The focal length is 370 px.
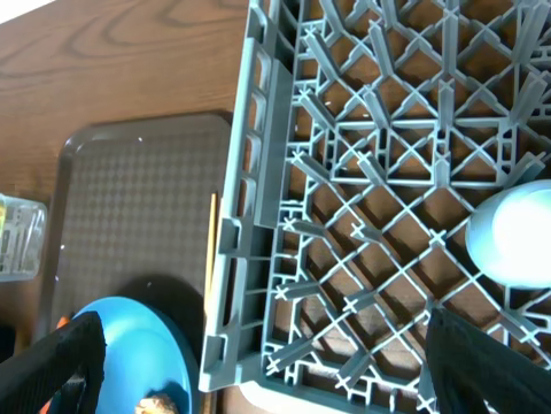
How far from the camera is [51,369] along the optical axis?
0.225ft

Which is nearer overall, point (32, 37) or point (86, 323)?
point (86, 323)

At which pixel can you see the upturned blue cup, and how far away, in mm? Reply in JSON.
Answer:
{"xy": [540, 234], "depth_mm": 210}

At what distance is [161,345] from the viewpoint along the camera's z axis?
0.426 meters

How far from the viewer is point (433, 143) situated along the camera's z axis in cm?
32.8

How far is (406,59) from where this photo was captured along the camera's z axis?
0.357 metres

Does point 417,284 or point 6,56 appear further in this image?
point 6,56

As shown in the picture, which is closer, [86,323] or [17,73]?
[86,323]

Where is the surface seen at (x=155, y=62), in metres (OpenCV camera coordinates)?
(-0.163, -0.196, 0.502)

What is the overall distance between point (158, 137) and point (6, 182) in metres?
0.325

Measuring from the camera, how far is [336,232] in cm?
36.3

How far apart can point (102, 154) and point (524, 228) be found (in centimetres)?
49.6

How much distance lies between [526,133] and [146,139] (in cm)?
41.6

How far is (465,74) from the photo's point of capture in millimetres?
334

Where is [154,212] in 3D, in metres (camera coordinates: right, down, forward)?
(-0.151, 0.006, 0.463)

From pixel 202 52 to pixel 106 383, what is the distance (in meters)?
0.458

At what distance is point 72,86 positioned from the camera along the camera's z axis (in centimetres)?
56.8

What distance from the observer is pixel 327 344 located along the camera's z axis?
353 mm
